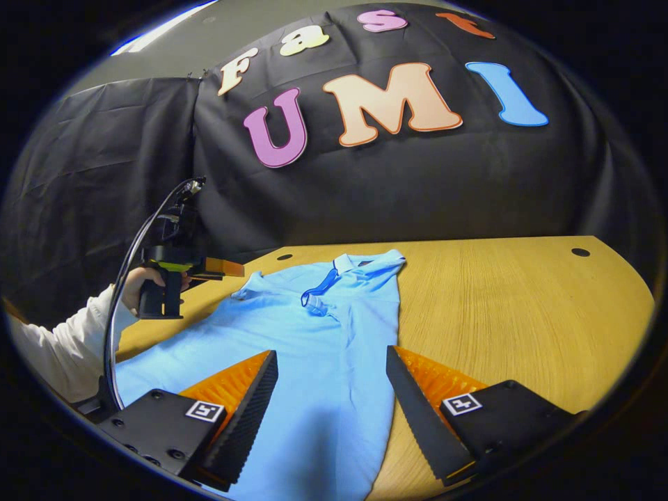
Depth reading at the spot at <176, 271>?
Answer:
29.3 cm
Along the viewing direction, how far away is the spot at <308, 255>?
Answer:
70.0 cm
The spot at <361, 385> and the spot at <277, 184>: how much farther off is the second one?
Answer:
56.7 cm
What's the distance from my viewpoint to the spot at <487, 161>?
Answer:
45.0 cm
